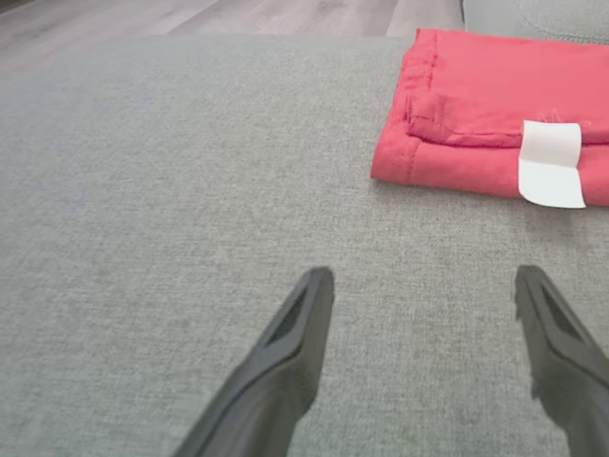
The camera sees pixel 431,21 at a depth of 165.0 cm.
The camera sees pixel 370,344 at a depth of 14.6 cm.
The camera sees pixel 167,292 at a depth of 17.8 cm.
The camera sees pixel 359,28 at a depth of 161.9 cm.
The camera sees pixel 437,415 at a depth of 12.5 cm.
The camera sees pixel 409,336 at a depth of 14.5 cm.
